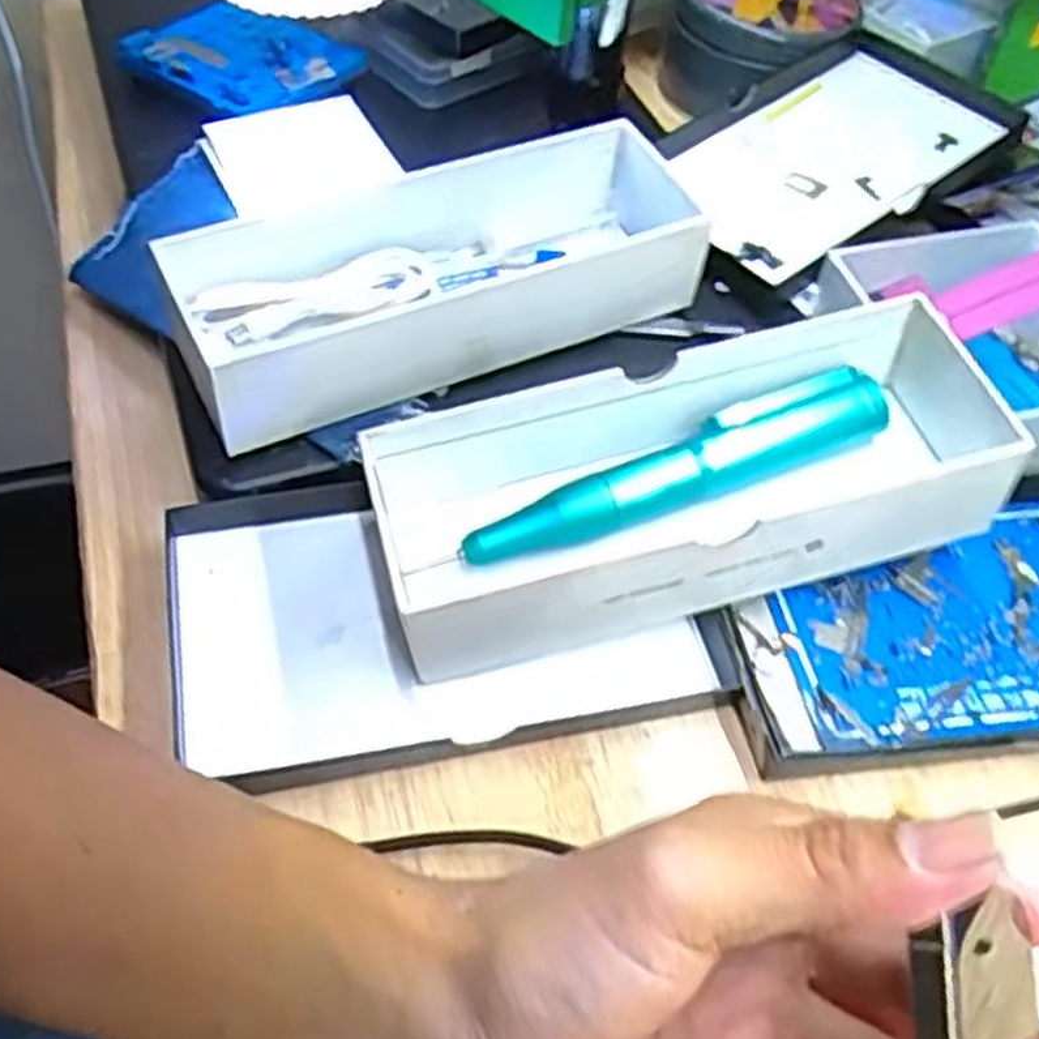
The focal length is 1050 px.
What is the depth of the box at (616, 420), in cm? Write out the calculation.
Endpoints: (386, 576), (1018, 419)
Actual size: about 22.2 cm
Size in the image = sqrt((1018 - 386)^2 + (576 - 419)^2) = 651 px
Depth = focal length * actual size / size in the image = 1050 * 22.2 / 651 = 35.8 cm
